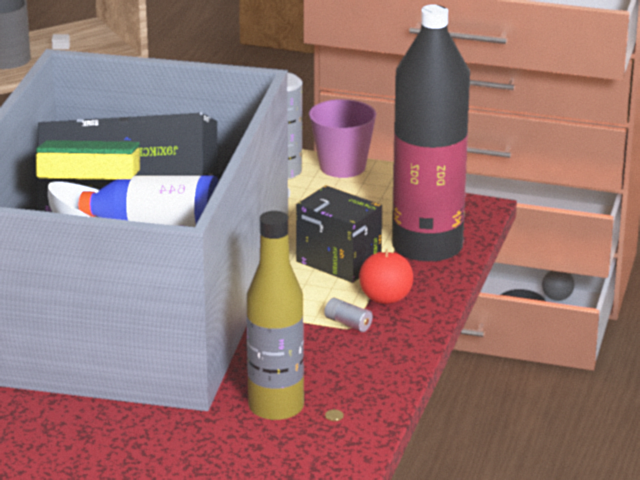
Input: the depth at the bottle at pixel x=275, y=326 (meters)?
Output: 2.11 m
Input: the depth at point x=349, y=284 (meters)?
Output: 2.41 m
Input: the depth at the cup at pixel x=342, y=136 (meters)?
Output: 2.60 m
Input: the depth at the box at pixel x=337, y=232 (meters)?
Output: 2.39 m
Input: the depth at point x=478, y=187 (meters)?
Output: 3.95 m
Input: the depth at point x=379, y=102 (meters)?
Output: 3.71 m
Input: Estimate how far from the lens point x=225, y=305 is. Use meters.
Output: 2.21 m
